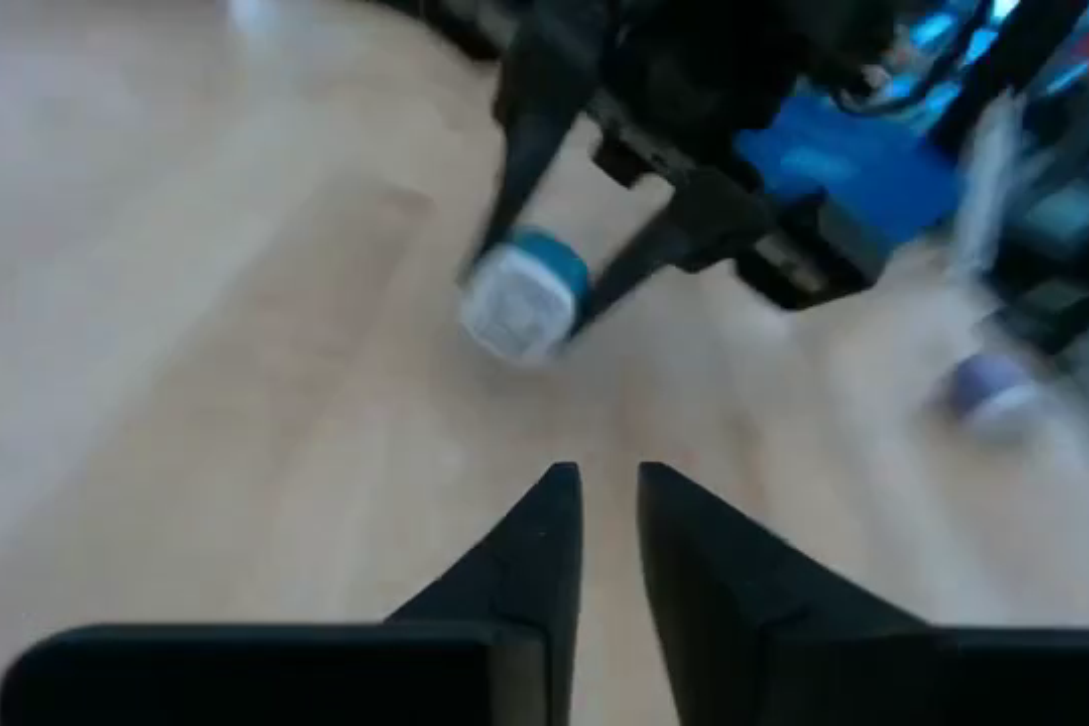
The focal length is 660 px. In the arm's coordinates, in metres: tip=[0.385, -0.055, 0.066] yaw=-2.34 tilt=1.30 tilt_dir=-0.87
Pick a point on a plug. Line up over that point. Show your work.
Plug: pixel (523, 297)
Where the gripper would land: (490, 685)
Gap right in the picture ≈ -0.009 m (measured parallel to the ground, though from here the point appears right of the landing spot)
Gap up in the picture ≈ 0.087 m
Picture right, in the arm's axes = (cos(yaw), sin(yaw)) = (cos(-2.34), sin(-2.34)) = (-0.696, -0.718)
Picture up, in the arm's axes = (-sin(yaw), cos(yaw)) = (0.718, -0.696)
Move = gap right × picture right + gap up × picture up = -0.009 × (-0.696, -0.718) + 0.087 × (0.718, -0.696) = (0.069, -0.054) m
Goal = tip + move = (0.385, -0.055) + (0.069, -0.054) = (0.454, -0.109) m
Length of the move = √(0.069² + (-0.054)²) = 0.088 m
Lined up before moving (within 0.02 m)? 0.088 ≥ 0.02, so no
